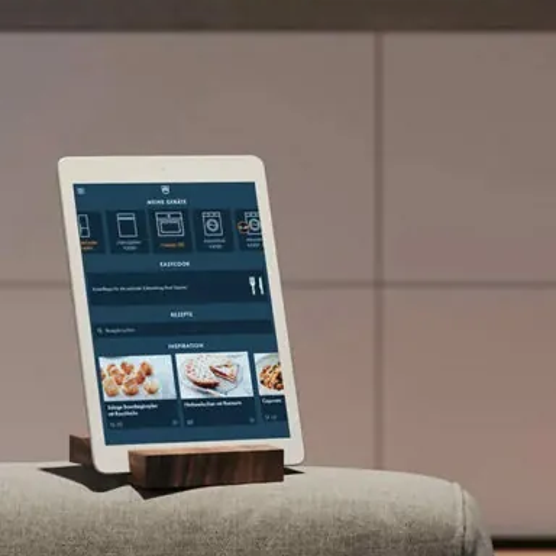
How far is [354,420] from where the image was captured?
10.3ft

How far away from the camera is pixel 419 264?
3.13m

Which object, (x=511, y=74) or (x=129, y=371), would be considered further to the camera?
(x=511, y=74)

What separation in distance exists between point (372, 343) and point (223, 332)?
1802mm

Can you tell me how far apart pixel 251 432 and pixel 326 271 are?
179 cm

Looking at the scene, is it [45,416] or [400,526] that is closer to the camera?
[400,526]

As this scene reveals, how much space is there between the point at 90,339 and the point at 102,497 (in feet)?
0.51

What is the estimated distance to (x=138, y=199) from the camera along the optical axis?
1.37 m

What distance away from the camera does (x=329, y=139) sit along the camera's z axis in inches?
122

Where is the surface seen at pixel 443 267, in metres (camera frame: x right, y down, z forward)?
(0.28, -0.02, 3.14)

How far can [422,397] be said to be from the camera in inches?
124

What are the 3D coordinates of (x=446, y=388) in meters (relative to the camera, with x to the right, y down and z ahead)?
(0.28, 0.19, 3.16)

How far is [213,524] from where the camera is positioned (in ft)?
3.84

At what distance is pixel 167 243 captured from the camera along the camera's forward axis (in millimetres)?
1360

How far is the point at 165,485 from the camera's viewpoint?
1.22 meters

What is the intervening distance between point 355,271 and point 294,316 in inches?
5.0

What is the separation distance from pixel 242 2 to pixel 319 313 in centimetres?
53

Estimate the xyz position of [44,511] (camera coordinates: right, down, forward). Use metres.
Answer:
(-0.15, 0.15, 1.18)

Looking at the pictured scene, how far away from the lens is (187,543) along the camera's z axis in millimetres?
1159

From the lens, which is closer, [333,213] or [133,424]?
[133,424]

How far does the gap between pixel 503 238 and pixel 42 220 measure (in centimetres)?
77
